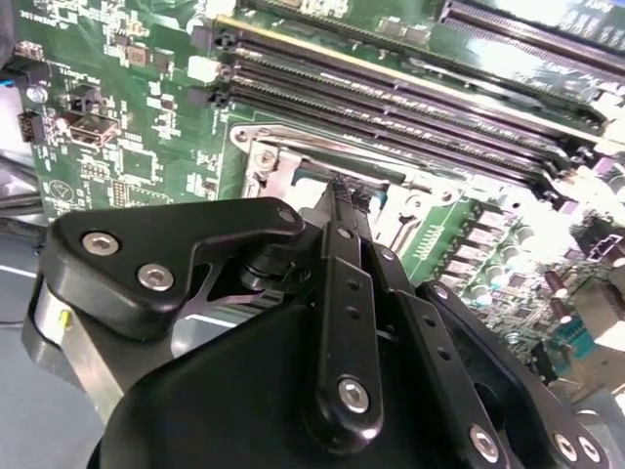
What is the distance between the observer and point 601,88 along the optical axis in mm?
140

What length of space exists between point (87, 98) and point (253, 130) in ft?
0.227

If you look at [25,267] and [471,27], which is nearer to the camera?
[471,27]

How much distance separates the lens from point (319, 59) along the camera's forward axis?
140 millimetres

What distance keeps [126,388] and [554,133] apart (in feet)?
0.534

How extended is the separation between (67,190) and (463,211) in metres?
0.194

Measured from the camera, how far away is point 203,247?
87mm

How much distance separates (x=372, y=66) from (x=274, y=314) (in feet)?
0.252

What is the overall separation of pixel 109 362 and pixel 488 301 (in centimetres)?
18.6

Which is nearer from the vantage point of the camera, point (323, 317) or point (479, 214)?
point (323, 317)

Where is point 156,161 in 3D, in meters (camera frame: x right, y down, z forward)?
(-0.071, -0.033, 0.178)

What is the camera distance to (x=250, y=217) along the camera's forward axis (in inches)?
4.07

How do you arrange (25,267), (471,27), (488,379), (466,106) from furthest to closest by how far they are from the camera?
1. (25,267)
2. (466,106)
3. (471,27)
4. (488,379)

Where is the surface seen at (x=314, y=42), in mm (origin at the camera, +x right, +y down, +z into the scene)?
(1, -56, 114)

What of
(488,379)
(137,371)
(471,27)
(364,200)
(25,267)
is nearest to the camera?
(137,371)

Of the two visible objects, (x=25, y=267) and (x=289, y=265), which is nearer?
(x=289, y=265)

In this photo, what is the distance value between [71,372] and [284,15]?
123 millimetres

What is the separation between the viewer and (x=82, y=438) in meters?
0.171

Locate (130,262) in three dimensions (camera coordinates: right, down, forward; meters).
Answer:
(-0.034, 0.006, 0.072)

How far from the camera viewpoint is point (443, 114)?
150mm

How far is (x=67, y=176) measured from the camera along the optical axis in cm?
18.8

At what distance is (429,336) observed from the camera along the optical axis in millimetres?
86

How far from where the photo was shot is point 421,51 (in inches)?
5.44
